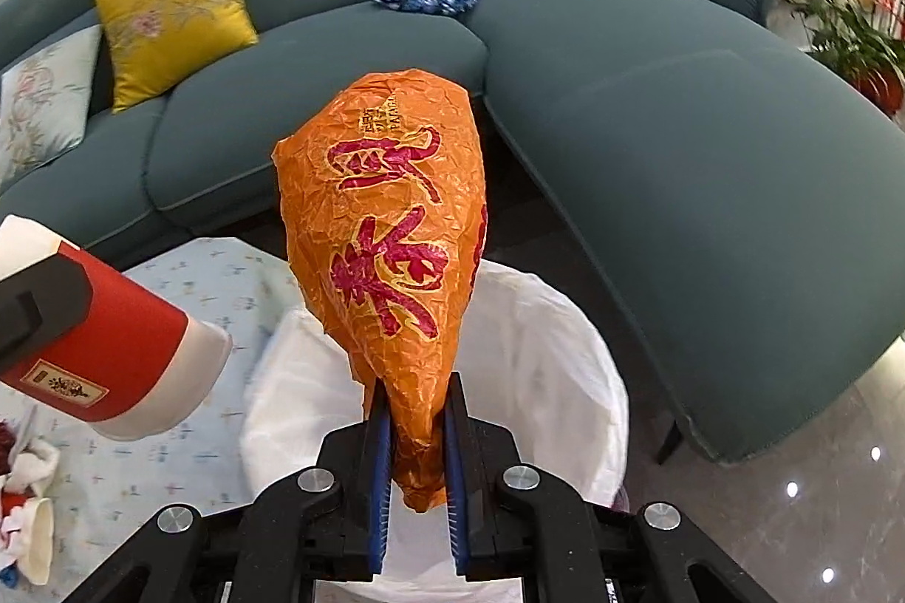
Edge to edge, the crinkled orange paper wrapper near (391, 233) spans 0.05m.
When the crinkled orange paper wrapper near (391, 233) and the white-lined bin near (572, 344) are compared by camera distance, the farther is the white-lined bin.
